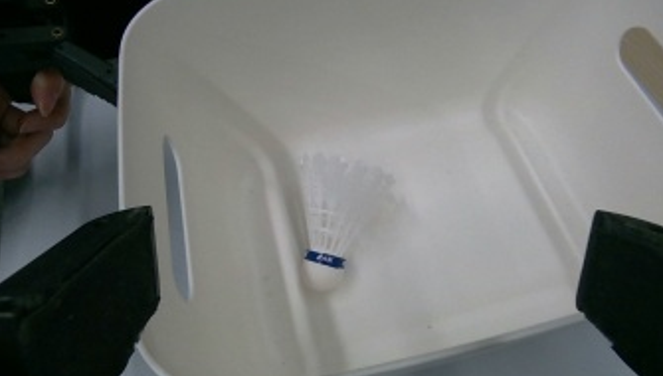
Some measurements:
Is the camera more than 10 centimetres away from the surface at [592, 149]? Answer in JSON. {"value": true}
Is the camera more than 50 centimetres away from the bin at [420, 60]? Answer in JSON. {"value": false}
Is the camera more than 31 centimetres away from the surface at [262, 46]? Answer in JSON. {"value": false}
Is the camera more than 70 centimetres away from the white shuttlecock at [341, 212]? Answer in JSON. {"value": false}
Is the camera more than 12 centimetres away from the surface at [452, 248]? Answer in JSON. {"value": true}
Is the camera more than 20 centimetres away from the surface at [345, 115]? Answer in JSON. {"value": true}
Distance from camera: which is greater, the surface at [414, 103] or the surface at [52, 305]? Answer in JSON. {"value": "surface at [414, 103]"}
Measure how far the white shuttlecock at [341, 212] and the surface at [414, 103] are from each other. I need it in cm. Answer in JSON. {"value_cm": 9.9}
